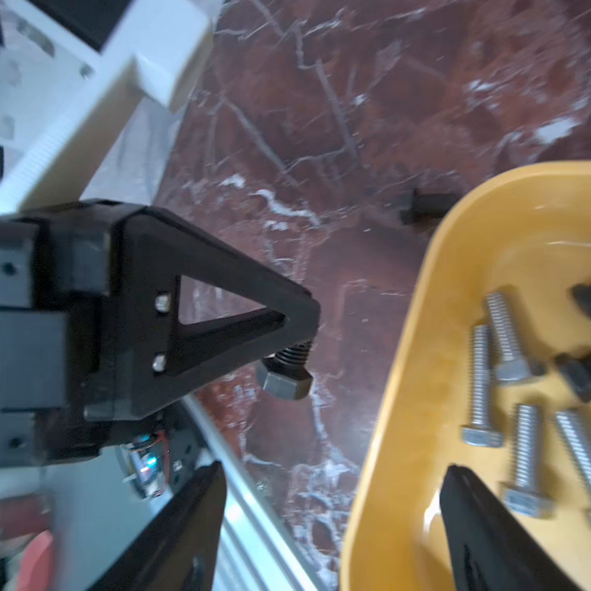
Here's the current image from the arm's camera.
If the gripper were to line up with the yellow tray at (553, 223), would it shift left or right?
Answer:
right
